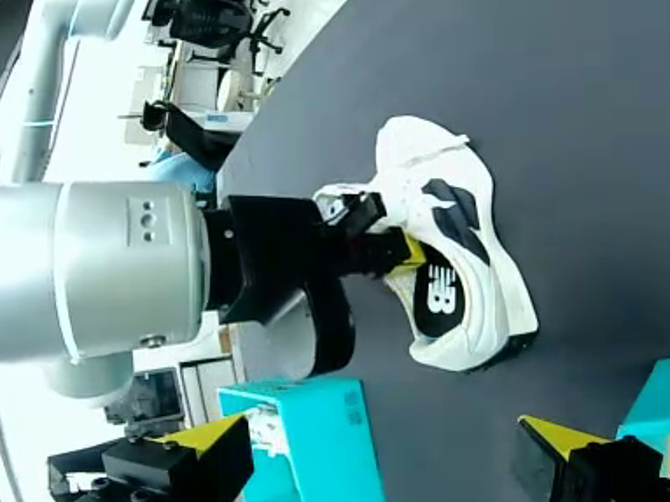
(1) Work out which of the spot at pixel (x=592, y=137) and the spot at pixel (x=282, y=70) is closer to the camera.
Solution: the spot at pixel (x=592, y=137)
(2) Which one is closer up, the spot at pixel (x=331, y=118) or the spot at pixel (x=518, y=53)?
Solution: the spot at pixel (x=518, y=53)
(3) how far away is the spot at pixel (x=126, y=425) from the camera in this shot
Solution: about 2221 mm
(4) How far off is the spot at pixel (x=186, y=380) from whoever took this picture?
Solution: about 2931 mm
(5) Estimate the distance between the camera and the spot at pixel (x=392, y=252).
Solution: about 288 mm
(6) The spot at pixel (x=186, y=380) is how far from the spot at pixel (x=331, y=118)?
Solution: about 2986 mm
(7) Taking depth into account, what's the distance between the spot at pixel (x=392, y=252) and the spot at pixel (x=518, y=53)?
Solution: about 258 mm
